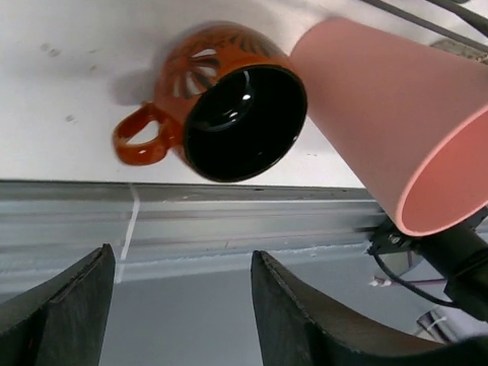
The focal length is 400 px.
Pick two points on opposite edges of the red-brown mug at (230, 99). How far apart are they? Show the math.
Physical size ≈ 7.5 cm
Edge pixels: (185, 161), (272, 42)
Size in pixels = sqrt((272 - 185)^2 + (161 - 42)^2) = 147 px
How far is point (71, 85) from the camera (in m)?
0.22
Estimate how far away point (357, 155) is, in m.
0.21
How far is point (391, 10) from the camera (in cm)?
26.4
